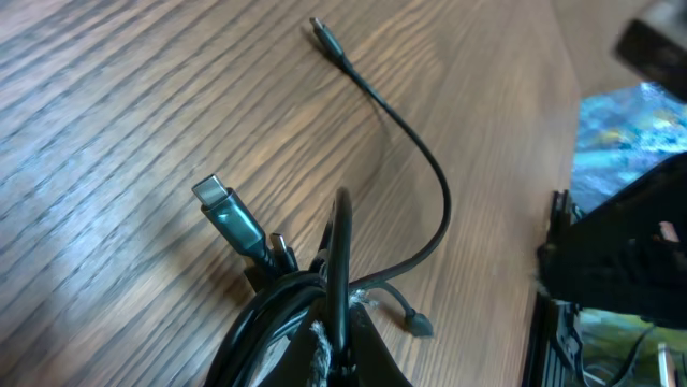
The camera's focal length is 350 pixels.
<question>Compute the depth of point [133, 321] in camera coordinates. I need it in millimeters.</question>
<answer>135</answer>
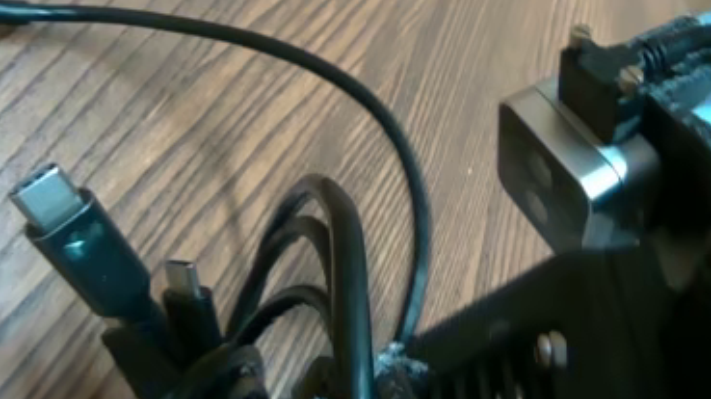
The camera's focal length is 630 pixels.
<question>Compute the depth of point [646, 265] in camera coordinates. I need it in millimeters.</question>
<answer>119</answer>
